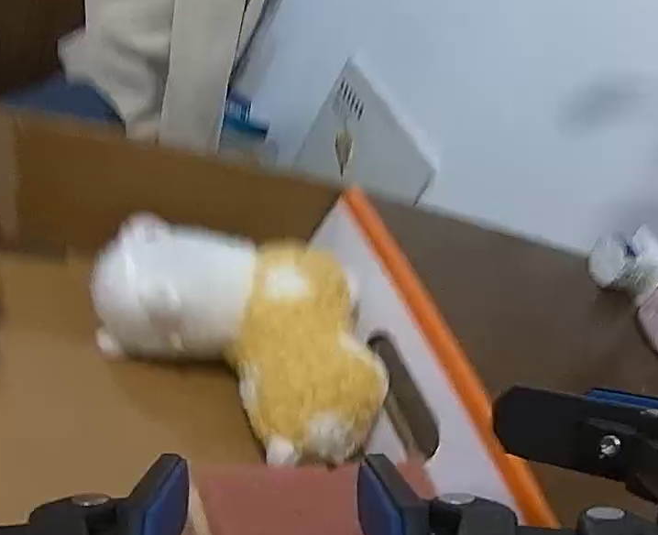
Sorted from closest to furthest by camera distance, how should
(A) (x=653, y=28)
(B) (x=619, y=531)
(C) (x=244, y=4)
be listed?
(B) (x=619, y=531), (A) (x=653, y=28), (C) (x=244, y=4)

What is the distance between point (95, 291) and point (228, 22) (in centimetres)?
68.5

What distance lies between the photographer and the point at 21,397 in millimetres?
246

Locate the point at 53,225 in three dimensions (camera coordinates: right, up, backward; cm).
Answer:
(-12.9, 2.1, -30.3)

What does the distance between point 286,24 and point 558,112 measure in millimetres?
1006

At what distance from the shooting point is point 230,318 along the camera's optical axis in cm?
28.4

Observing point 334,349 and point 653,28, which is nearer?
point 334,349

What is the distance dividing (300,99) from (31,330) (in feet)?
4.467

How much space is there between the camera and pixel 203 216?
333 millimetres

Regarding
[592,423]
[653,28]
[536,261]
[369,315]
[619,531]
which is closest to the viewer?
[619,531]

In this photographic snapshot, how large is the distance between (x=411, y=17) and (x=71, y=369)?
1.131m

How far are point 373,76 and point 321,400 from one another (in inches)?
44.98

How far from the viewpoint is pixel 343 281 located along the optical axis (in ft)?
1.014

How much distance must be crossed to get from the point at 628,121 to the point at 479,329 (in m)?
0.488

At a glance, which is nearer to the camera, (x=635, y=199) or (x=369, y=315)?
(x=369, y=315)

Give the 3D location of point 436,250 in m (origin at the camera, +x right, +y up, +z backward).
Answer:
(0.082, 0.013, -0.515)

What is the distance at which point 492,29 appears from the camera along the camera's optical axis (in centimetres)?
103.5

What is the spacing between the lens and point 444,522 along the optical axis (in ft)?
0.335

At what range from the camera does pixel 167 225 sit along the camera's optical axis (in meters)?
0.327

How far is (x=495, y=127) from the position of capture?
100.4 cm

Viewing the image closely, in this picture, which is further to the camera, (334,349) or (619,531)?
(334,349)

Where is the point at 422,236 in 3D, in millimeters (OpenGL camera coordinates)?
(71, 24, -523)

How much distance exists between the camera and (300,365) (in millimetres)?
271
